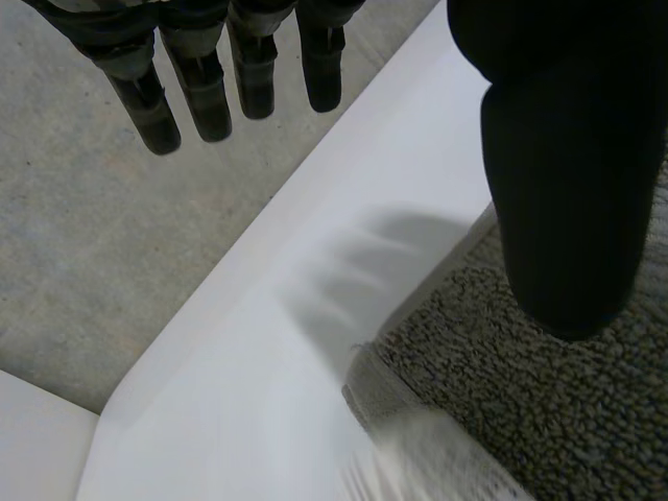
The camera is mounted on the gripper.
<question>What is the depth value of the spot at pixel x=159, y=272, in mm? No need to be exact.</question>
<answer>492 millimetres</answer>
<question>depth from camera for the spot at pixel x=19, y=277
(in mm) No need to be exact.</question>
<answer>440 millimetres</answer>
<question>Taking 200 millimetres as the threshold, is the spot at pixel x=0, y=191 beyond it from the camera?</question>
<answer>yes</answer>
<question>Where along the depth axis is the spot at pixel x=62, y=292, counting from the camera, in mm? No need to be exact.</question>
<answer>459 millimetres</answer>
